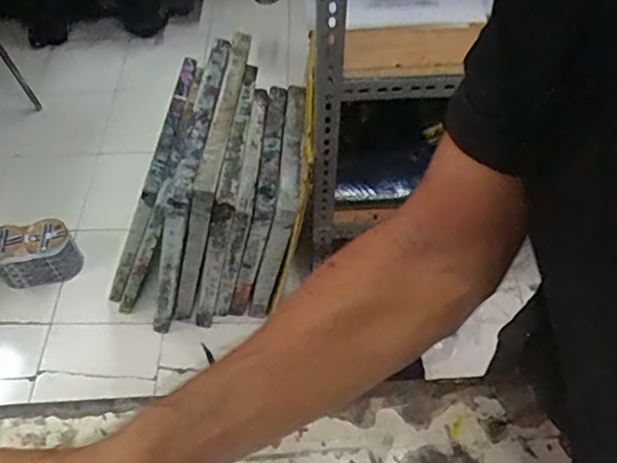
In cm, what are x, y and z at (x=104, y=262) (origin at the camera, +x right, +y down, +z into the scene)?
(-54.3, 8.3, 154.1)

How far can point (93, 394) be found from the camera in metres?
1.362

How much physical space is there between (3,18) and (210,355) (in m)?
1.225

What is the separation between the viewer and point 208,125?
1.107 meters

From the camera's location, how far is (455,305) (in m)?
0.383

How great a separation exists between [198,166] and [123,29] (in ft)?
4.051

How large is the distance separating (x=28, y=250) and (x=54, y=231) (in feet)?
0.242

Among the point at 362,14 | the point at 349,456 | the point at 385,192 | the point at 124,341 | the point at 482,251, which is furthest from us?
the point at 124,341

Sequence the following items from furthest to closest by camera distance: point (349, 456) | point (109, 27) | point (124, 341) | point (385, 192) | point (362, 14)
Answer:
1. point (109, 27)
2. point (124, 341)
3. point (385, 192)
4. point (362, 14)
5. point (349, 456)

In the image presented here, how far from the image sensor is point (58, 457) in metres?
0.301

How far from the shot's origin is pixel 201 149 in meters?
1.070

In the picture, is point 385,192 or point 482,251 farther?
point 385,192

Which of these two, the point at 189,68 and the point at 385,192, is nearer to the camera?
the point at 385,192

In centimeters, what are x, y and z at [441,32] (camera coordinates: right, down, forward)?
(19.5, -29.4, 88.6)

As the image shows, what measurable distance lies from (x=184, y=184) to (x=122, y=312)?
558mm

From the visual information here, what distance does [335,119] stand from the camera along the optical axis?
3.013ft

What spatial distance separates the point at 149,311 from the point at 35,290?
0.328 metres

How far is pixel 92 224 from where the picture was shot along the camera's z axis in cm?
159.5

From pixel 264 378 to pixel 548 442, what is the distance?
31.0 cm

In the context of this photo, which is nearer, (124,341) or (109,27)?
(124,341)

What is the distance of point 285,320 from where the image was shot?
1.189ft

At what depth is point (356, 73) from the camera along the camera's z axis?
85.1cm

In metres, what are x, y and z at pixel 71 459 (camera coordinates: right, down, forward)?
(-0.123, 0.118, 0.299)
